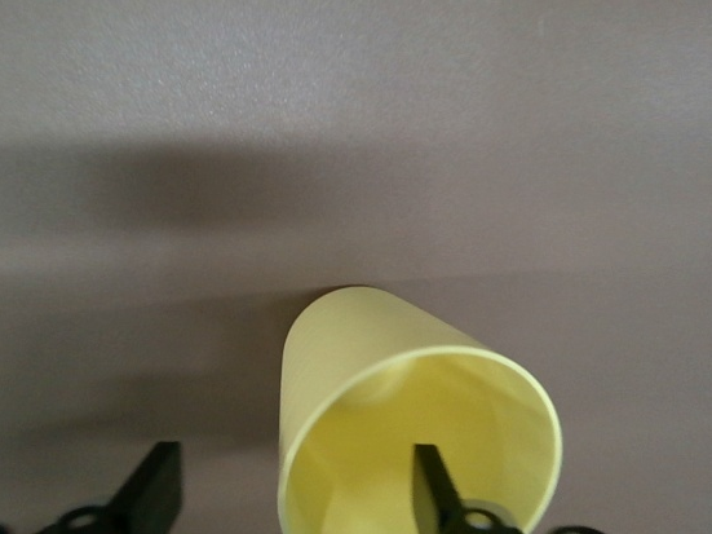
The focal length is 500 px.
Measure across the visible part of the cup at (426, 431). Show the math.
True span ≈ 7.7 cm
Edge pixels: (279, 431), (561, 431)
Apparent span = 561 - 279 = 282 px
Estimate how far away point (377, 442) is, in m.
0.188
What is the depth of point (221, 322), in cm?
19.6
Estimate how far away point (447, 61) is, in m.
0.184
